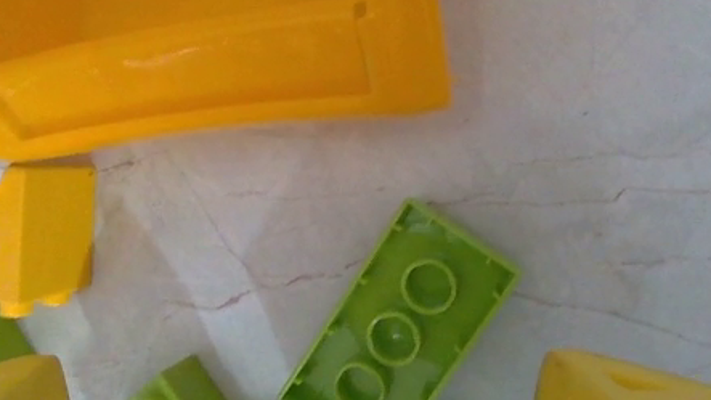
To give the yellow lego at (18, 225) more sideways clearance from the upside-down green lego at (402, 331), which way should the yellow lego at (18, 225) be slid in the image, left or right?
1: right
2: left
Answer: 2
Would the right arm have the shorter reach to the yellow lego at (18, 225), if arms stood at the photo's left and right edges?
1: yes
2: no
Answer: 2
